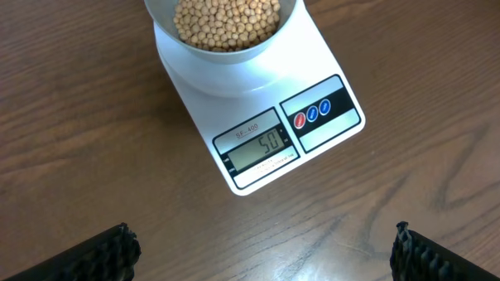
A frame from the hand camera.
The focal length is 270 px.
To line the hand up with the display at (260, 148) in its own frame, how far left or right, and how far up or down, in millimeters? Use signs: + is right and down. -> [-6, 40]
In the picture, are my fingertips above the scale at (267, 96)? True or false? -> False.
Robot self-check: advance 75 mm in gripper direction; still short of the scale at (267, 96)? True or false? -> True.
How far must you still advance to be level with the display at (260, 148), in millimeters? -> 160
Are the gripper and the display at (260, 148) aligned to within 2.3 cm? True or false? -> False.
